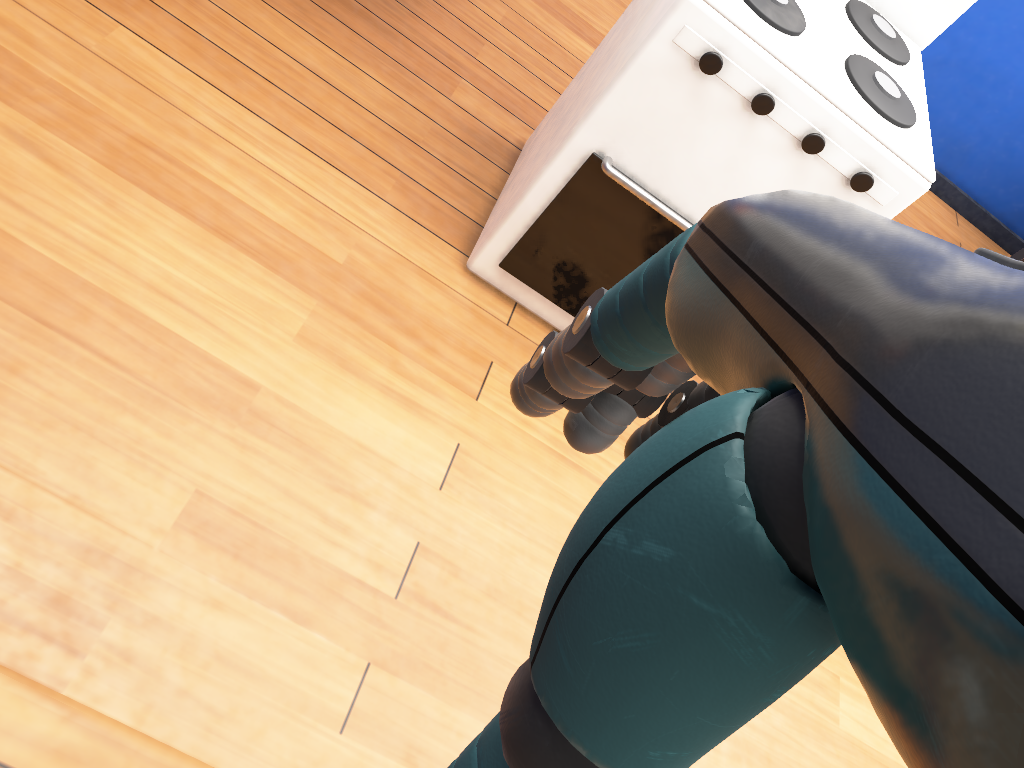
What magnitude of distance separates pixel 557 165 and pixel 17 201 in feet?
3.457

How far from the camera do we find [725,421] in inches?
3.60

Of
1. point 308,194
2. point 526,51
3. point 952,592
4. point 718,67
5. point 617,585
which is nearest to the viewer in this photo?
point 952,592

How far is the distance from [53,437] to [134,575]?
269 millimetres

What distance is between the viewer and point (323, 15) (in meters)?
2.403

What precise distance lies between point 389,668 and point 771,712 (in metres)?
0.919

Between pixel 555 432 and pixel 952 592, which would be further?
pixel 555 432

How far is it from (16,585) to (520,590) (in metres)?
0.893

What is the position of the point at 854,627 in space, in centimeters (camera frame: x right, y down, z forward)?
(2.9, 2.0, 7.4)

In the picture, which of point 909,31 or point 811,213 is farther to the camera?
point 909,31

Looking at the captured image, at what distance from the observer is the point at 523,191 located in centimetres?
198.7

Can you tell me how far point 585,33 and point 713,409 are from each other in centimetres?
328.7

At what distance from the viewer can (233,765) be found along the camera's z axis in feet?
4.423

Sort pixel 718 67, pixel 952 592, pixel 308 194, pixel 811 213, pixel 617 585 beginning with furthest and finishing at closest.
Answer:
pixel 308 194
pixel 718 67
pixel 811 213
pixel 617 585
pixel 952 592

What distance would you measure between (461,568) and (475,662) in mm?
182

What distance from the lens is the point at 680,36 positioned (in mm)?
1639

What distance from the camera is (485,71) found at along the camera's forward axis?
8.778ft

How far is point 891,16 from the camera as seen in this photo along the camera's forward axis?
81.65 inches

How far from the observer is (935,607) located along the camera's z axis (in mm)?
63

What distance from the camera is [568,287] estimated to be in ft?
6.934

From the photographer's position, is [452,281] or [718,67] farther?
[452,281]

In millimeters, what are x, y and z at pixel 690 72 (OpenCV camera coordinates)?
(339, -591, 1684)

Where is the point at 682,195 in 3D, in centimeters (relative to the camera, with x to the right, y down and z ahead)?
(36.0, -39.8, 187.3)
